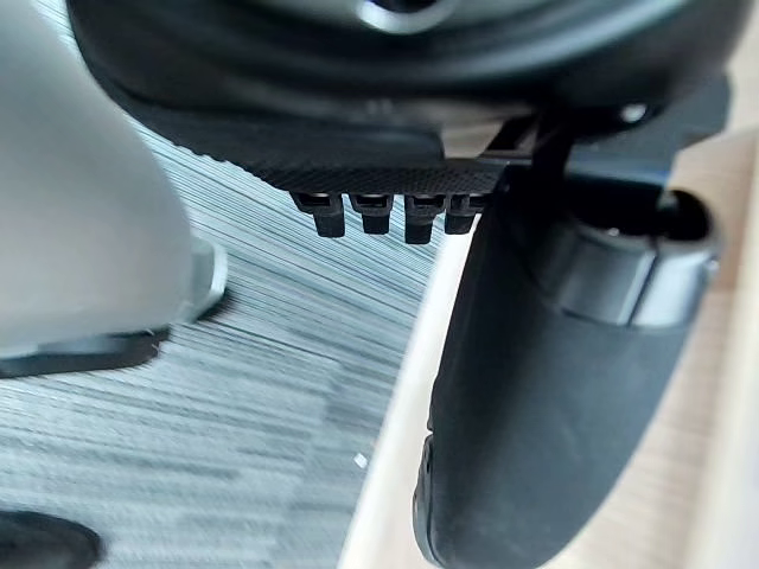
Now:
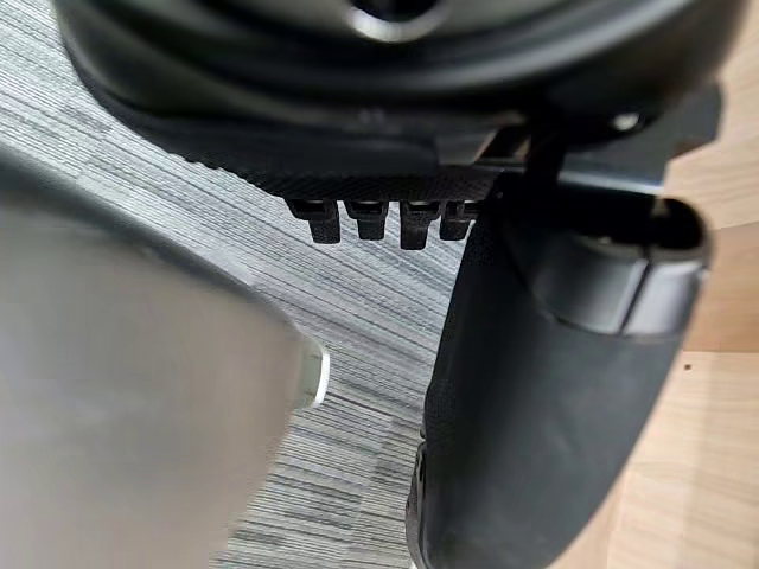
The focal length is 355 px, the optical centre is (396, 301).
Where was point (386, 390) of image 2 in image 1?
[335, 339]
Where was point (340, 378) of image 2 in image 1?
[287, 327]
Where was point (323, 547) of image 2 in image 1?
[278, 480]
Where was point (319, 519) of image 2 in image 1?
[272, 455]
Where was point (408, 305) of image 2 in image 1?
[353, 257]
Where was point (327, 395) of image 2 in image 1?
[275, 342]
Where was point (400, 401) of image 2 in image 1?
[348, 347]
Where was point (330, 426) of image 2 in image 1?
[278, 371]
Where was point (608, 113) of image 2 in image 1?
on the gripper
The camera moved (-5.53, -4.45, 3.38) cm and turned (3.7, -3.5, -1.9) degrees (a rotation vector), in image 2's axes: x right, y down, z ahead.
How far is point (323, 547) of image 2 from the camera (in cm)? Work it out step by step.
Match in image 1: (278, 480)
Lens distortion: small
Corrected for the turn = (278, 480) rotated by (-3.7, 3.5, 1.9) degrees = (292, 502)
Parallax in y = 502 - 547 = -45 px
Pixels from centre = 502 - 301 = 201 px
Depth = (focal length * move down - pixels from centre * move ahead) / parallax = (355 * (-4.45) - 201 * 3.38) / (-45) = (-1579.75 - 679.38) / (-45) = -2259.13 / (-45) = 50.2 cm
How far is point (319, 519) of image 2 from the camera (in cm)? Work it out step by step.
Match in image 1: (272, 455)
Lens distortion: small
Corrected for the turn = (272, 455) rotated by (-3.7, 3.5, 1.9) degrees = (287, 476)
Parallax in y = 476 - 519 = -43 px
Pixels from centre = 476 - 301 = 175 px
Depth = (focal length * move down - pixels from centre * move ahead) / parallax = (355 * (-4.45) - 175 * 3.38) / (-43) = (-1579.75 - 591.5) / (-43) = -2171.25 / (-43) = 50.5 cm
